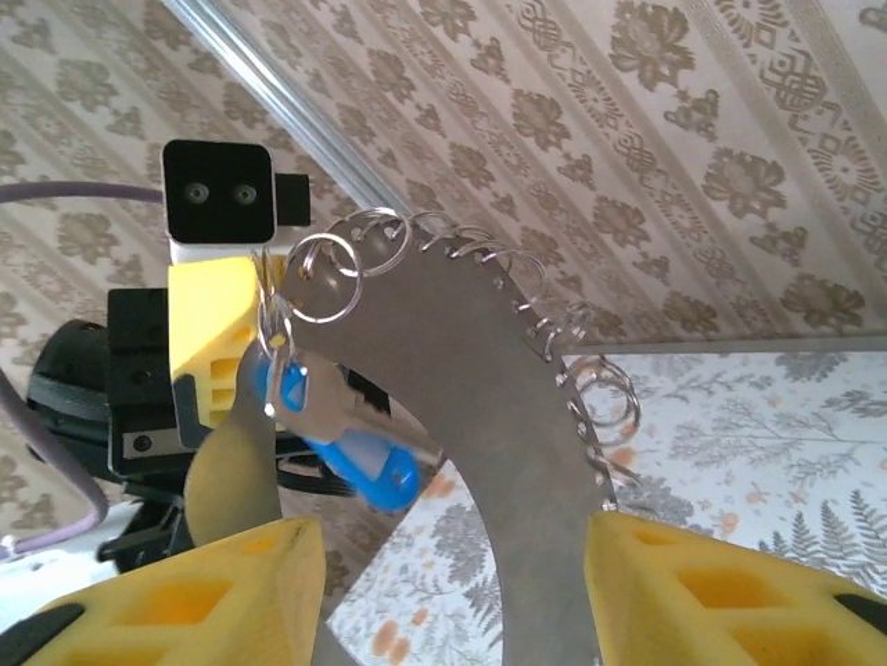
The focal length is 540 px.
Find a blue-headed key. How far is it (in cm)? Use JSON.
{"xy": [365, 444], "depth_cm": 13.1}
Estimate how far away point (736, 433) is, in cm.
46.6
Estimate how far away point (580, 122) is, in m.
0.50
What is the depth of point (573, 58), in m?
0.45
